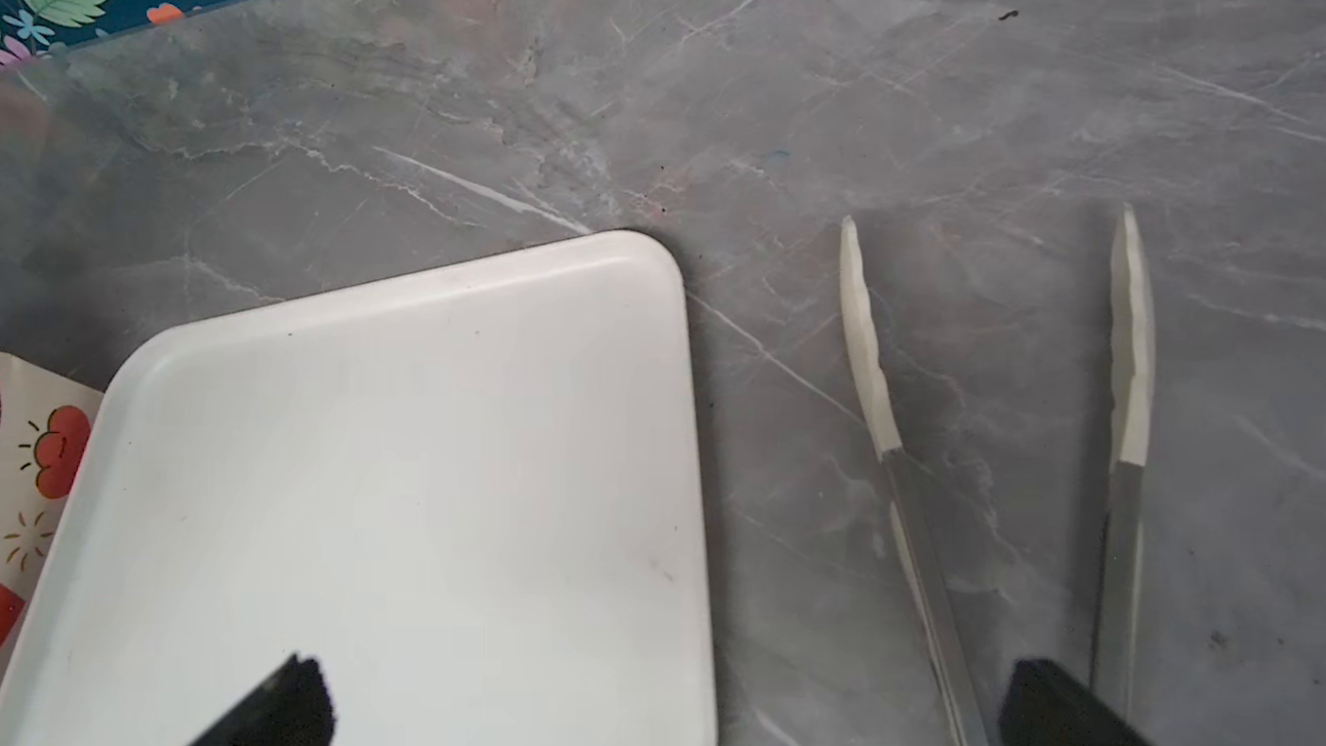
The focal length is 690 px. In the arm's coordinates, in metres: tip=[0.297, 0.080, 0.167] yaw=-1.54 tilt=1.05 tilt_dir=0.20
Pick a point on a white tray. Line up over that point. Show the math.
White tray: pixel (387, 482)
Where the gripper would land: (794, 733)
Gap right in the picture ≈ -0.164 m
Gap up in the picture ≈ 0.090 m
Picture right, in the arm's axes = (cos(yaw), sin(yaw)) = (cos(-1.54), sin(-1.54)) = (0.031, -1.000)
Picture up, in the arm's axes = (-sin(yaw), cos(yaw)) = (1.000, 0.031)
Move = gap right · picture right + gap up · picture up = -0.164 · (0.031, -1.000) + 0.090 · (1.000, 0.031) = (0.085, 0.167) m
Target = tip + move = (0.297, 0.080) + (0.085, 0.167) = (0.382, 0.247) m
Distance to move = √(0.085² + 0.167²) = 0.187 m
Lined up already (within 0.02 m)? 0.187 ≥ 0.02, so no
